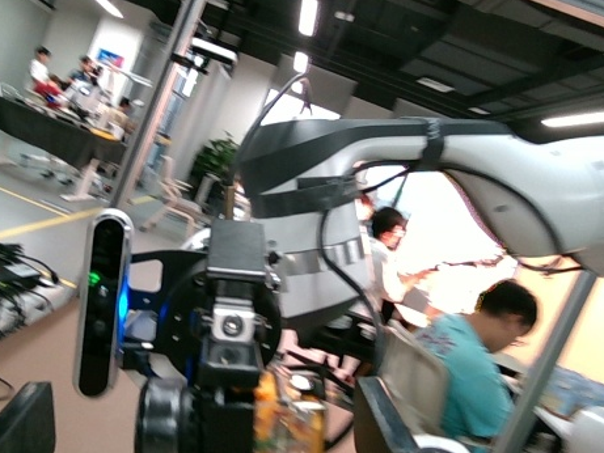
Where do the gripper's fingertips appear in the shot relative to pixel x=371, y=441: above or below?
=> In the shot, the gripper's fingertips are above pixel x=371, y=441.
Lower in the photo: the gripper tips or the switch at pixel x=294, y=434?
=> The switch at pixel x=294, y=434 is lower in the photo.
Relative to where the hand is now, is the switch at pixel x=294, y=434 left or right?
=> Right, as far as I can tell.
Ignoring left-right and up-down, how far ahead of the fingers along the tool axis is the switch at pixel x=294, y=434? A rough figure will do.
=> 13 centimetres.
